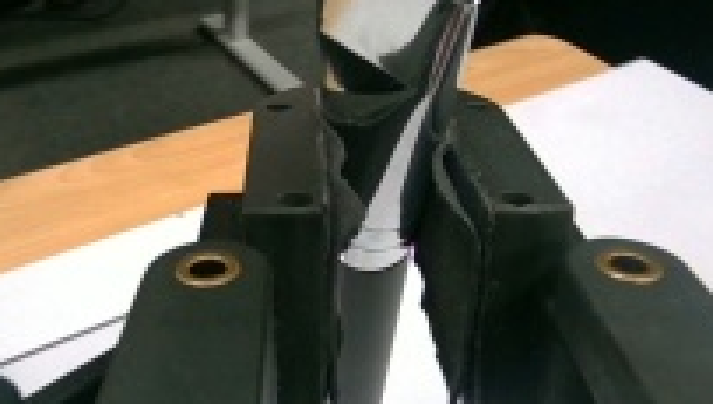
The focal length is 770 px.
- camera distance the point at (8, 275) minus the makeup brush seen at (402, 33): 26.9 cm
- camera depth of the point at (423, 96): 8.9 cm
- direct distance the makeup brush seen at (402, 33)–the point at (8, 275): 32.3 cm
